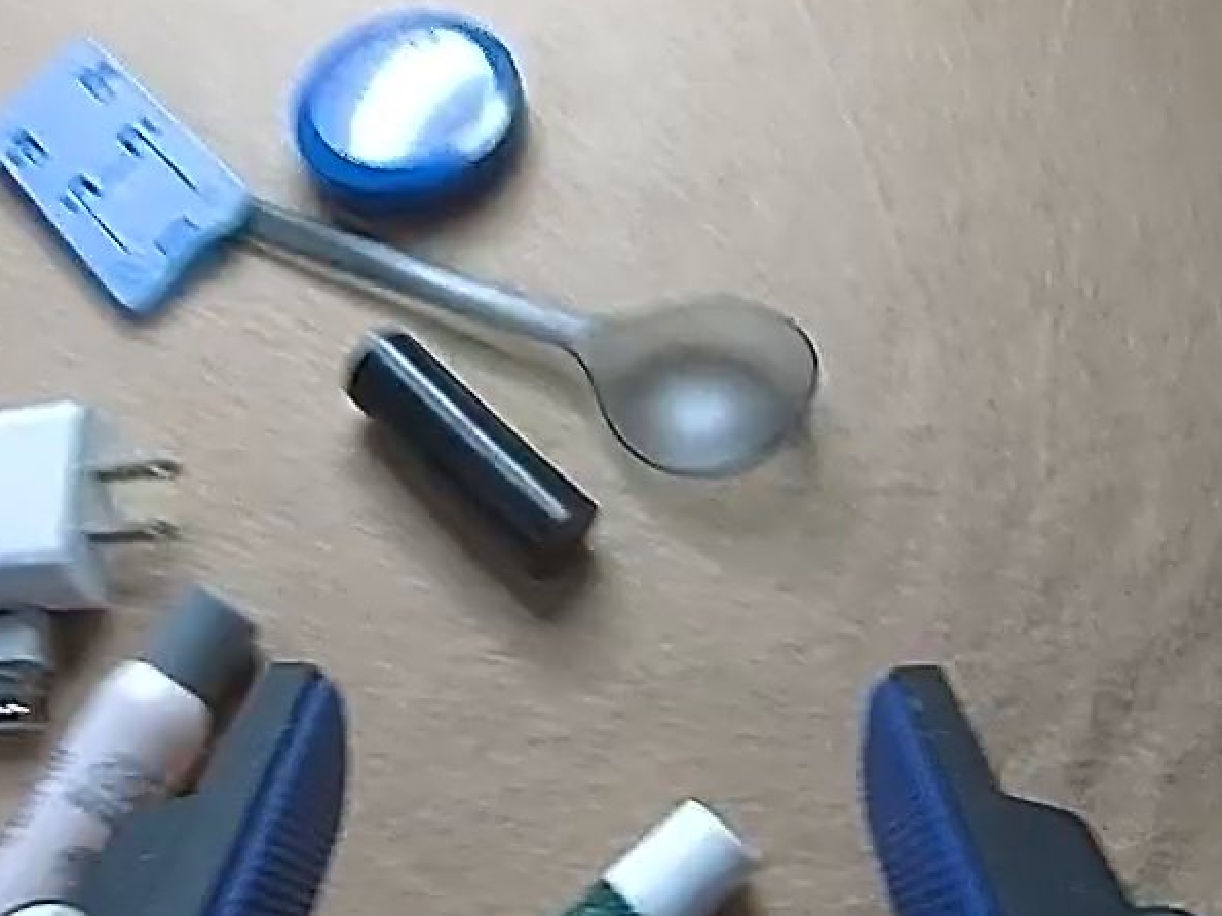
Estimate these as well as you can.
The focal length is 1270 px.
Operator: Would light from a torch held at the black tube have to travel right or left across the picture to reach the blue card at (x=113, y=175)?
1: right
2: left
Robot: 2: left
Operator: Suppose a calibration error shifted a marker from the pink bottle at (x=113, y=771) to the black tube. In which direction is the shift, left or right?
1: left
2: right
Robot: 2: right
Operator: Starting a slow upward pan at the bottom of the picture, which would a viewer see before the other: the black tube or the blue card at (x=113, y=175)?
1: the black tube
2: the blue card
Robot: 1: the black tube
